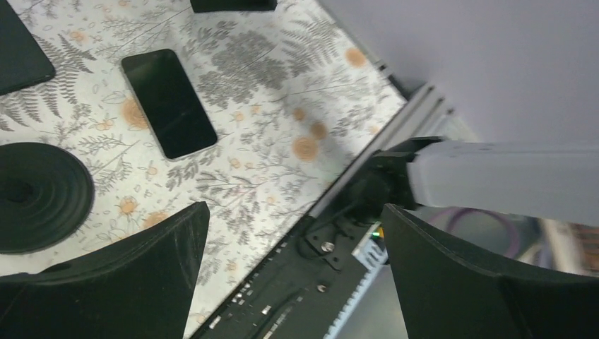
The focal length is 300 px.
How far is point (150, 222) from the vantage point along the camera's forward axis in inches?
13.53

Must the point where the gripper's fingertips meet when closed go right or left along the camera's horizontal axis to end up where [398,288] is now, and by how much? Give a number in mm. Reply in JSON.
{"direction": "right", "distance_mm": 43}

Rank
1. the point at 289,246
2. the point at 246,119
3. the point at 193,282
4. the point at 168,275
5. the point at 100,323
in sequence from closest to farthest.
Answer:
the point at 100,323 → the point at 168,275 → the point at 193,282 → the point at 289,246 → the point at 246,119

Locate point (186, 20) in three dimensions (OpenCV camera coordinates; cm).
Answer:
(-16.5, -22.1, 43.5)

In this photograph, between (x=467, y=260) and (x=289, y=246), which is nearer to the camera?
(x=467, y=260)

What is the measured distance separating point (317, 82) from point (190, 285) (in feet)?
1.394

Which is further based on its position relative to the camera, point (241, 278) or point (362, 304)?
point (362, 304)

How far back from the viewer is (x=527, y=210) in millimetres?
238

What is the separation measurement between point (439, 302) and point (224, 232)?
31.5cm

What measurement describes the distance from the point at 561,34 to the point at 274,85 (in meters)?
0.426

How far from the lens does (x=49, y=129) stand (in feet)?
1.083

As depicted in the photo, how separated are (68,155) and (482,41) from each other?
0.614m

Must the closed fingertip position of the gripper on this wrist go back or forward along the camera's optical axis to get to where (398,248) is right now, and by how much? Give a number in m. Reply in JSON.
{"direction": "back", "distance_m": 0.022}

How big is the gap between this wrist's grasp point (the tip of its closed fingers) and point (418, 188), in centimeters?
19.9

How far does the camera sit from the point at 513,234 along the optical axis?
563 mm

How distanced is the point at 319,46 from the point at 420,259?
485 mm

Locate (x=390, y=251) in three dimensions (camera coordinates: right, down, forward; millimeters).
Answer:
(40, 35, 136)

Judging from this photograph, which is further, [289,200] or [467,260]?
[289,200]

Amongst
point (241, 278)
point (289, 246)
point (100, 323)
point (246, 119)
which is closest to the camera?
point (100, 323)

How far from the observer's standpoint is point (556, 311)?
0.052m

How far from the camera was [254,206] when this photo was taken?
1.300ft

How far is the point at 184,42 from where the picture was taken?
424 millimetres

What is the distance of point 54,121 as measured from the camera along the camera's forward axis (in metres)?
0.334

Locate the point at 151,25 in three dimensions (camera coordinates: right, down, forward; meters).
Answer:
(-0.205, -0.201, 0.412)

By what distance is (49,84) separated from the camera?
343mm

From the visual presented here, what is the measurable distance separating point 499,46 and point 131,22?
560mm

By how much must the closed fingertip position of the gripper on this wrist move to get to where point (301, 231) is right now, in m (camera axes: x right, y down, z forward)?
(0.002, 0.060, 0.260)
